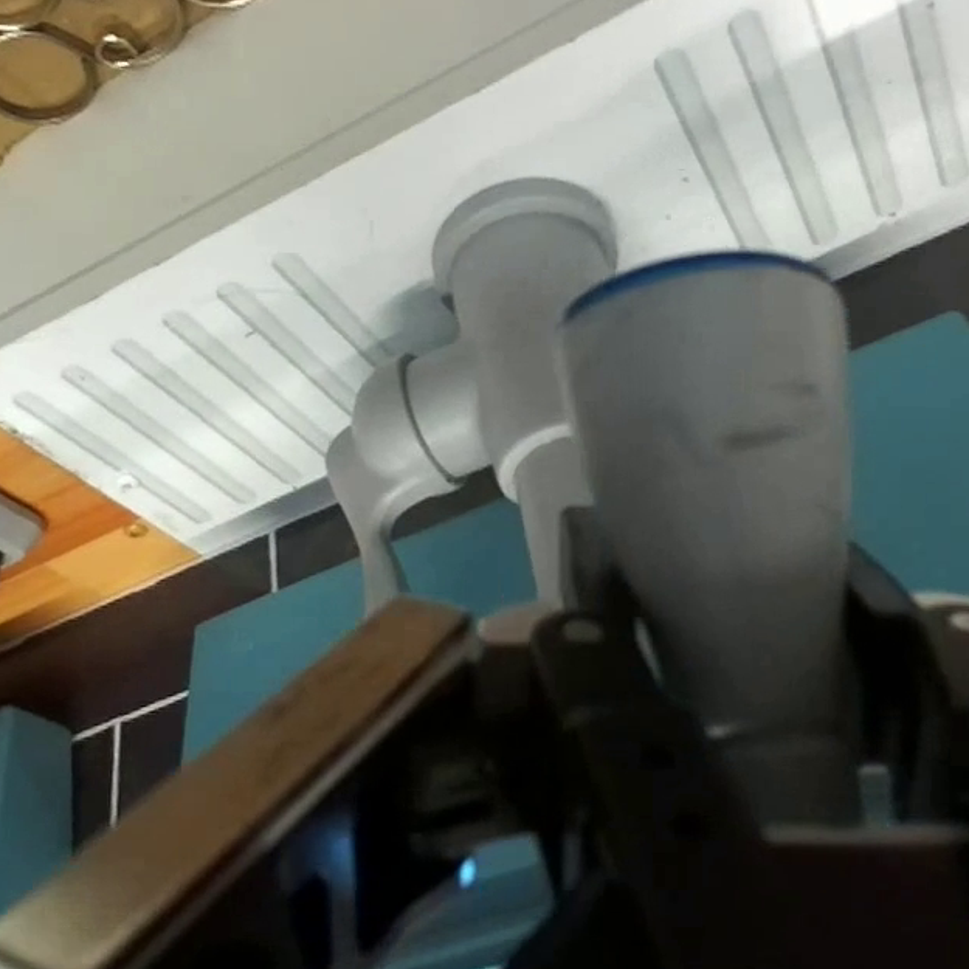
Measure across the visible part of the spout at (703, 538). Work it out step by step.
Physical size ≈ 3.2 cm
Edges: (603, 541), (851, 535)
Size in pixels = √((851 - 603)² + (541 - 535)²) = 248 px
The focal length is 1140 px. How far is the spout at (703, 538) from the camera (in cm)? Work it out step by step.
Depth = focal length · physical size / size in pixels = 1140 · 3.2 / 248 = 14.7 cm
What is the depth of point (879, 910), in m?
0.09
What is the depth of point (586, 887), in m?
0.09
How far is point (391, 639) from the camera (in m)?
0.12
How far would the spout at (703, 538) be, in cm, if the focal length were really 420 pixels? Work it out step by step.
Depth = focal length · physical size / size in pixels = 420 · 3.2 / 248 = 5.4 cm
